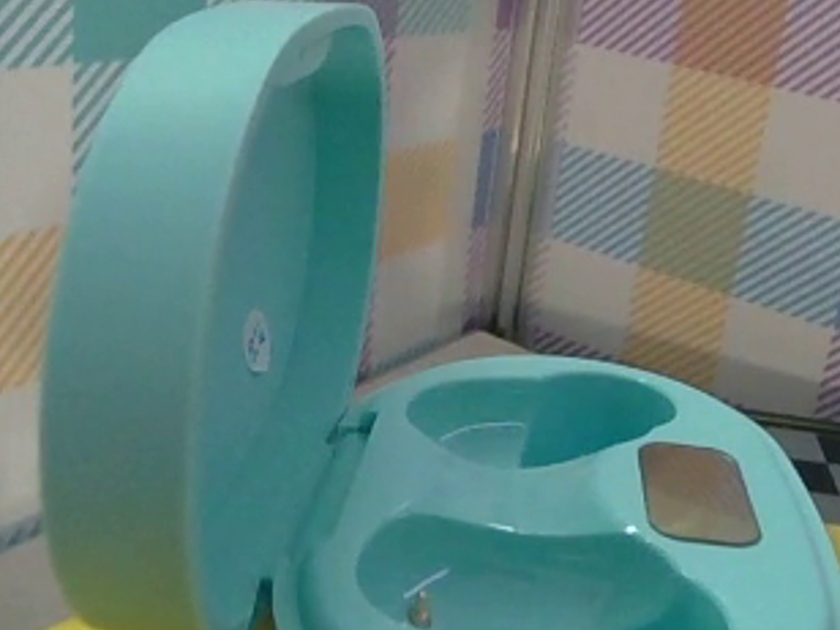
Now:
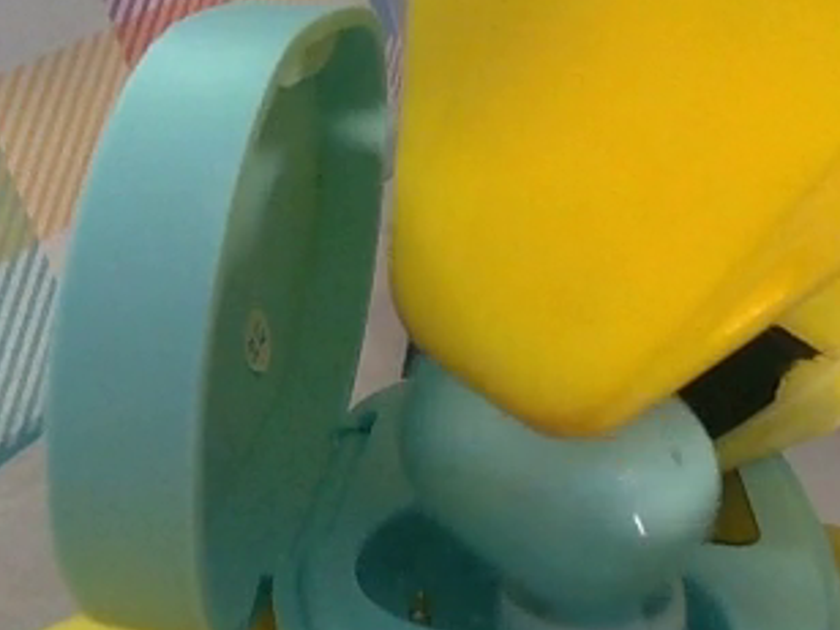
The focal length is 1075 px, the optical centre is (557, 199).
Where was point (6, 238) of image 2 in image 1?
hidden
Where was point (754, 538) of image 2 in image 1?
on the gripper
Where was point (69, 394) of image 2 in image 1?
moved
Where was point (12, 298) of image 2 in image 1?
hidden
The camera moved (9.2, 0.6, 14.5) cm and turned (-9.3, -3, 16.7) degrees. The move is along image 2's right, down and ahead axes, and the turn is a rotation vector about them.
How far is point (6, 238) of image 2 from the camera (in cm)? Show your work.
Match in image 1: hidden, so can't triangulate
Depth ~ 54.1 cm
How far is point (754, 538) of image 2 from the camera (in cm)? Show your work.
Match in image 1: it moves with the camera, so can't triangulate
Depth ~ 7.5 cm
